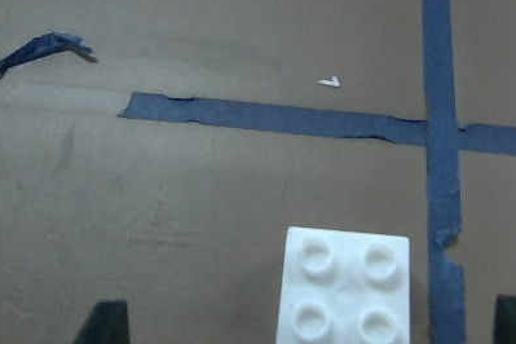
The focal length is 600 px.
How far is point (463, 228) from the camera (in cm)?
17.6
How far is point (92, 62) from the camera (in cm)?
21.4
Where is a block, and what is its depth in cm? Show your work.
Pixel: (345, 281)
Endpoints: (281, 296), (409, 308)
Apparent size = sqrt((409 - 281)^2 + (308 - 296)^2) = 129 px
Real size ≈ 3.2 cm
Depth = focal length * real size / apparent size = 600 * 3.2 / 129 = 14.9 cm
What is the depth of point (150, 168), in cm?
19.1
